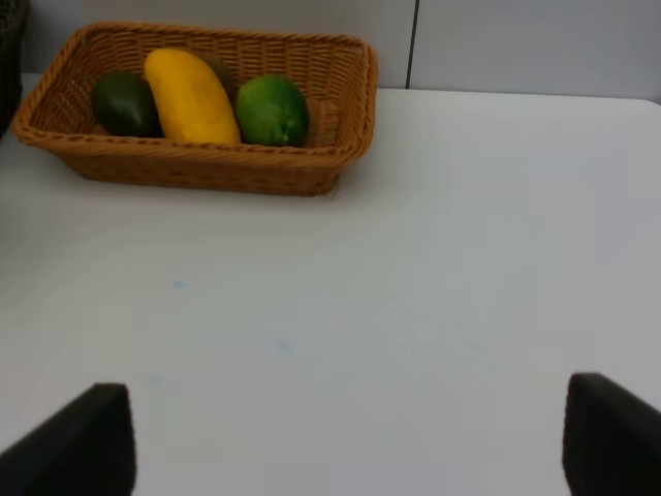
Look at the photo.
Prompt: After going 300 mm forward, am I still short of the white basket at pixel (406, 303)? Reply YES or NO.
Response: I'd need a view that shows the white basket, and this one doesn't.

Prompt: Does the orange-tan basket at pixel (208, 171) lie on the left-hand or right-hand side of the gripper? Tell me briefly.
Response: Measured against the claw, the orange-tan basket at pixel (208, 171) lies left.

